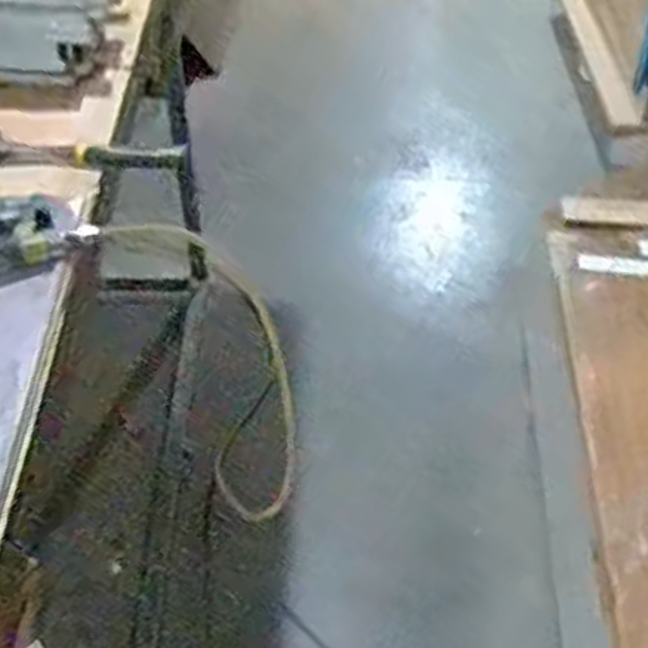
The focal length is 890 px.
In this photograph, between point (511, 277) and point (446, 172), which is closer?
point (511, 277)

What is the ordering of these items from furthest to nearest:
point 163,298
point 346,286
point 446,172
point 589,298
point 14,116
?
1. point 446,172
2. point 346,286
3. point 163,298
4. point 589,298
5. point 14,116

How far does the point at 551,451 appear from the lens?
1976 mm

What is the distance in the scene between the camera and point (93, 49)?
1.391 metres

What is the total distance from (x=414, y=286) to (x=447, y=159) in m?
0.615

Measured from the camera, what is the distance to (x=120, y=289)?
214.1cm

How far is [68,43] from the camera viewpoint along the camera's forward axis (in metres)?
1.362

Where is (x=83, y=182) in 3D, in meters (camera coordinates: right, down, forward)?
(-0.300, -0.172, 1.203)

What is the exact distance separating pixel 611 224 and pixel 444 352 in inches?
20.99

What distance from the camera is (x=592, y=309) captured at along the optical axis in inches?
75.15

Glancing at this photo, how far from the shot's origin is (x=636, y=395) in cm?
160.2

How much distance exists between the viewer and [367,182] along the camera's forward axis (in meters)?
2.767

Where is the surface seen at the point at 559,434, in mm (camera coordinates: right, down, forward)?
(541, 251, 1974)

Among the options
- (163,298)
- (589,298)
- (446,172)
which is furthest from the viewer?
(446,172)

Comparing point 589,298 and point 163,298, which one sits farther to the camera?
point 163,298

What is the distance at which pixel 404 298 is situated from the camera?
95.84 inches

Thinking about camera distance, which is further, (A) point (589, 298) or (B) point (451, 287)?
(B) point (451, 287)

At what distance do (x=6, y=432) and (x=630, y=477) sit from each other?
1078 mm

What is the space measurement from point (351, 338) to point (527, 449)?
0.626 m

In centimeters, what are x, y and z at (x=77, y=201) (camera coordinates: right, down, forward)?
(-29.7, -14.2, 115.9)

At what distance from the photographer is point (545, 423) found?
6.523ft

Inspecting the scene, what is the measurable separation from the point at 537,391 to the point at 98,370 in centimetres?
103.0

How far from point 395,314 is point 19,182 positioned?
52.68 inches
